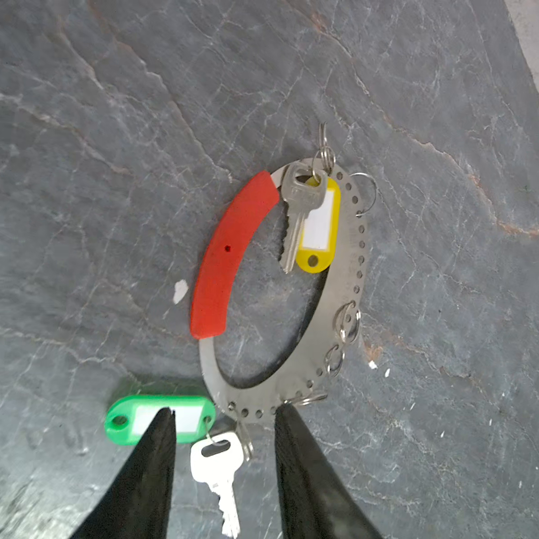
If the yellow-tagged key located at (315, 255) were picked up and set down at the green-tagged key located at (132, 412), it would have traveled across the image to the left.
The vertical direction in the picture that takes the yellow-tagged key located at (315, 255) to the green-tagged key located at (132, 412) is down.
